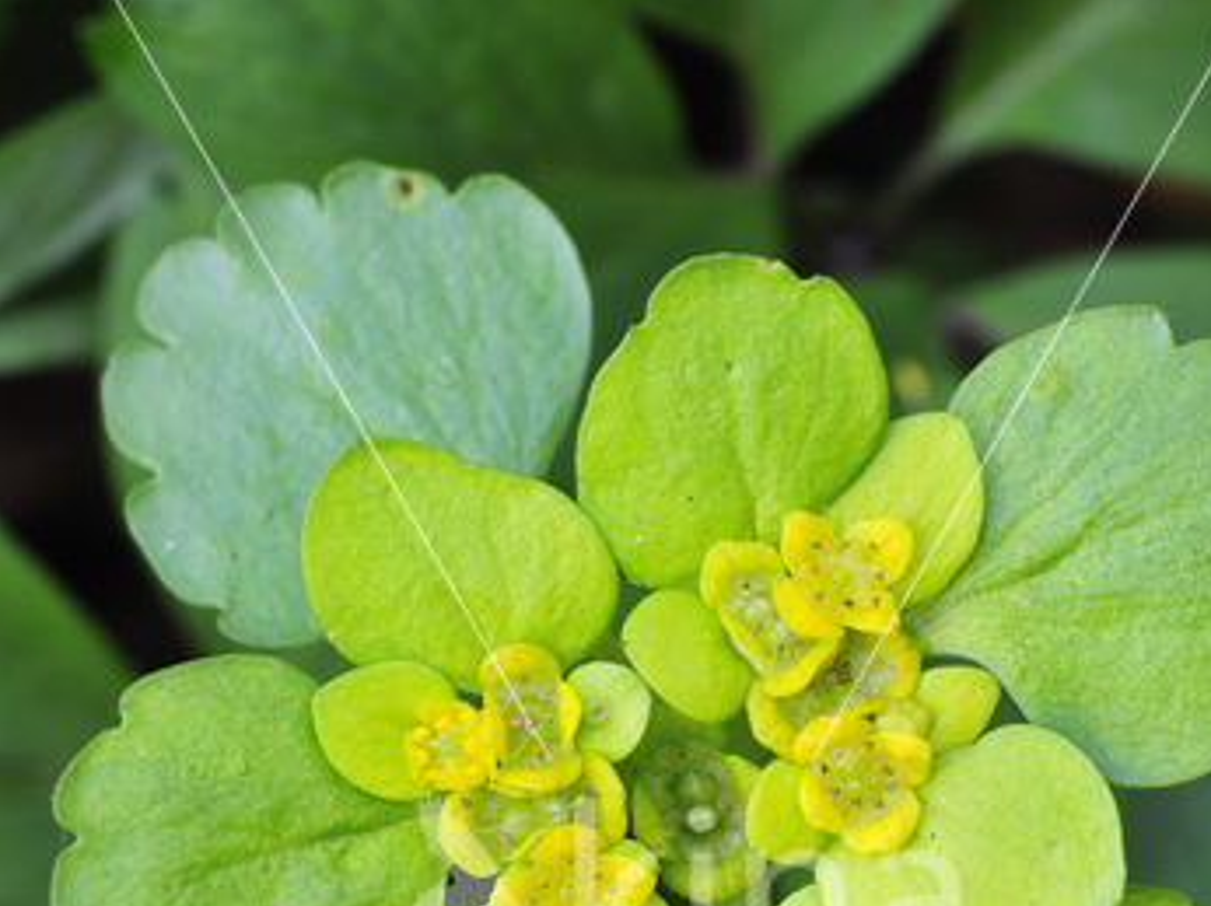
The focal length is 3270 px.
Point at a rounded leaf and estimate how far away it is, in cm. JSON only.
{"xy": [334, 365], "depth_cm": 10.6}
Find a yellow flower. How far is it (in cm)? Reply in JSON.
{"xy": [572, 890], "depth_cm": 9.9}
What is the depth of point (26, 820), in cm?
14.8
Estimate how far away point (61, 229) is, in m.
0.14
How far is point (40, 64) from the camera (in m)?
0.15
